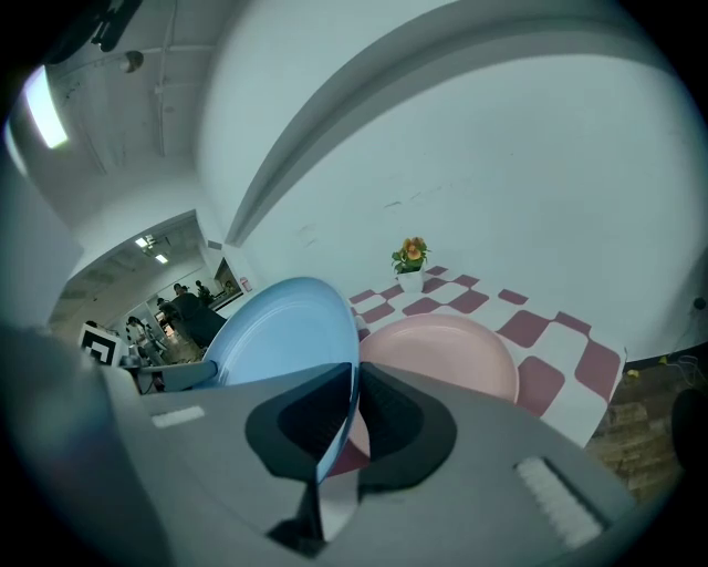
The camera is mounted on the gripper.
Input: Estimate, in the real 3D scene, the distance from the spot at column 224, row 206 to the pink plate at column 443, row 357. (Unit: m) Answer in JSON.
Output: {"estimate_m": 2.02}
Input: In this photo, does the spot at column 365, row 340 lie less than 0.7 m from the point the shot was taken from? Answer in JSON.
Output: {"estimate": true}
Input: How far into the scene is the pink plate at column 443, row 357, counting from the camera, in m? Answer in JSON.
Output: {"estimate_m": 0.23}
Input: What's the camera depth reading for the spot at column 309, row 140, in m? Answer in JSON.
Output: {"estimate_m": 0.67}
Input: From the camera, how far is the spot at column 277, row 136, in m? Answer in JSON.
Output: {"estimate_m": 0.57}
Input: Find the distance between the spot at column 277, row 136 and the spot at column 309, row 140. (Unit: m) Answer in JSON.
Output: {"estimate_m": 0.17}
